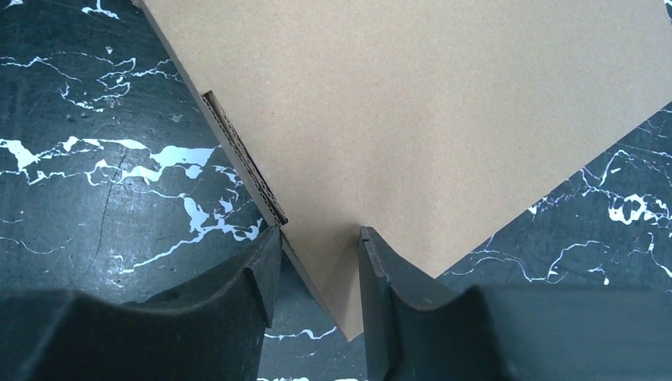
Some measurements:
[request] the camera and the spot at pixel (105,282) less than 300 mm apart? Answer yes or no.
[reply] yes
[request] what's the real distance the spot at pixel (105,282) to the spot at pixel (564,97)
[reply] 260 mm
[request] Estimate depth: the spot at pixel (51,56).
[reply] 168 mm
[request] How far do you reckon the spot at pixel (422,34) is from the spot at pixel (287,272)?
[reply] 145 mm
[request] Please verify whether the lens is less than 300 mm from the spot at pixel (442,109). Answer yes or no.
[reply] yes
